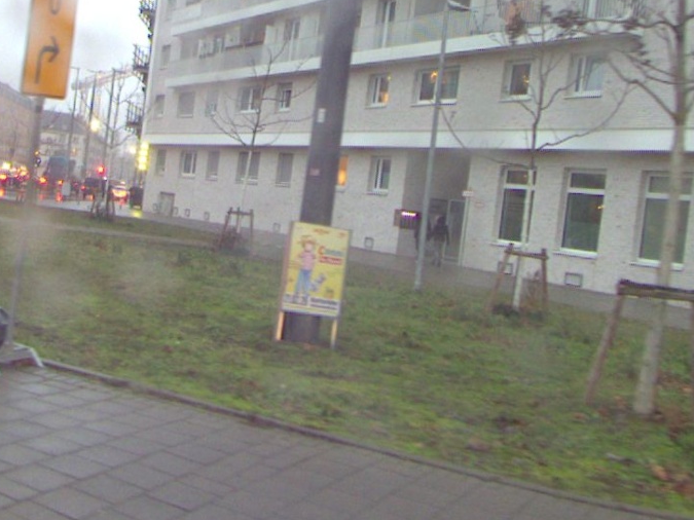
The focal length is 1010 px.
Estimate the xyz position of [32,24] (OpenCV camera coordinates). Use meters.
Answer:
(-2.16, -1.56, 6.68)

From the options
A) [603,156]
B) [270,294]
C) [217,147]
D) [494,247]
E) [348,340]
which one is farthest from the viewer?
[217,147]

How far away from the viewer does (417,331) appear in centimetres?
1285

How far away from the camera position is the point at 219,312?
12.1 m

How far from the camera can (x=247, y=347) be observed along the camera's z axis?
10.0 meters

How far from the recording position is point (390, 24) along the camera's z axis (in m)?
39.0

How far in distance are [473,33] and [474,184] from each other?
473cm

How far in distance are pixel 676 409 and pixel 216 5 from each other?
43665 mm

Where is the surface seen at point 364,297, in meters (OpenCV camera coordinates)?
(0.23, 0.60, 17.13)

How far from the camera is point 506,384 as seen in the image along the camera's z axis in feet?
32.8

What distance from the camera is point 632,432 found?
8.04 meters

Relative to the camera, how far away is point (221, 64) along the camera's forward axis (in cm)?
4900

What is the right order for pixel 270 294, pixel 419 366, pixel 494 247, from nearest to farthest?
pixel 419 366 < pixel 270 294 < pixel 494 247

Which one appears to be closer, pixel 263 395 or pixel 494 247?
pixel 263 395

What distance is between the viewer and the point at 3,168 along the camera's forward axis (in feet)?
22.5

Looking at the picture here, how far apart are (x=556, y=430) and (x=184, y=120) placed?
47721 mm

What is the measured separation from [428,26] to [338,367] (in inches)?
1076

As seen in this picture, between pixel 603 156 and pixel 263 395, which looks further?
pixel 603 156

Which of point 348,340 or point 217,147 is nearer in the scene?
point 348,340

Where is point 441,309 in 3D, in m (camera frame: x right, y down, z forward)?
(1.45, 0.75, 16.81)

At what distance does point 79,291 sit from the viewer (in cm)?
1216

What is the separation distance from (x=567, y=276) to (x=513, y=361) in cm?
2001

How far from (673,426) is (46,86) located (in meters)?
5.34
